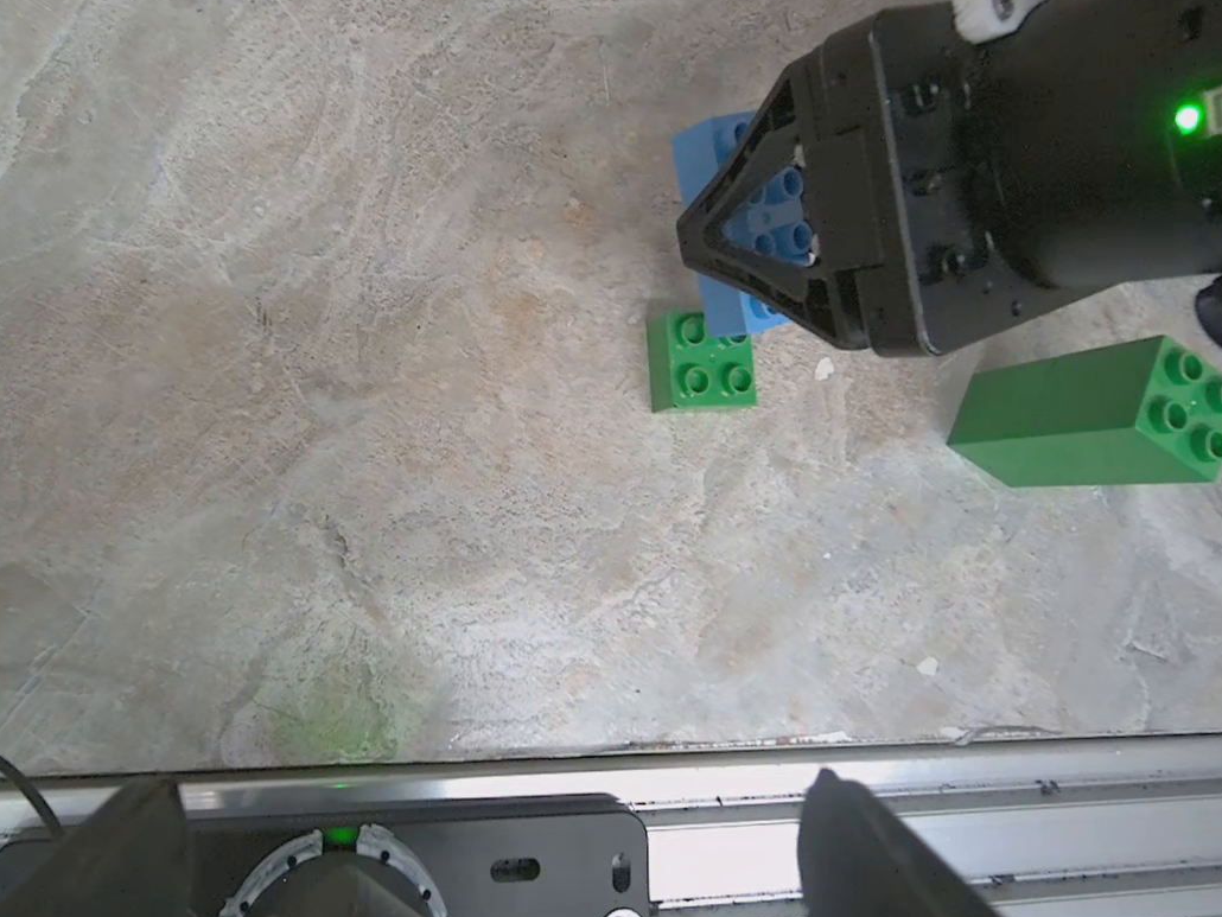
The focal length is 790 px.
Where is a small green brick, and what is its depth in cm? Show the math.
Pixel: (698, 370)
Endpoints: (650, 362), (753, 358)
Span in the image = √((753 - 650)² + (362 - 358)²) = 103 px
Actual span ≈ 3.6 cm
Depth = focal length · actual span / span in the image = 790 · 3.6 / 103 = 27.6 cm
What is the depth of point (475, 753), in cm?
25.9
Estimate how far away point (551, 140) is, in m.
0.292
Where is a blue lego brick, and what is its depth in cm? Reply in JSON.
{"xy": [769, 227], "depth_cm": 24.9}
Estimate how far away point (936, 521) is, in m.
0.300
